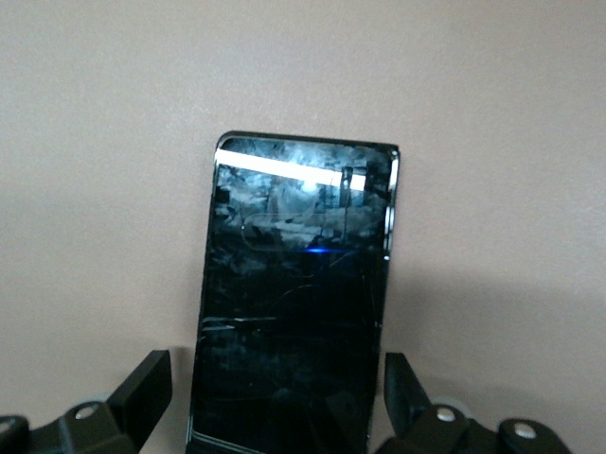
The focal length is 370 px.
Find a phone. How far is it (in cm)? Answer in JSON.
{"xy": [293, 302], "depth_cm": 14.1}
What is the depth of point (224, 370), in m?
0.144
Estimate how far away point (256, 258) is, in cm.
14.3
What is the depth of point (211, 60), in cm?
15.4
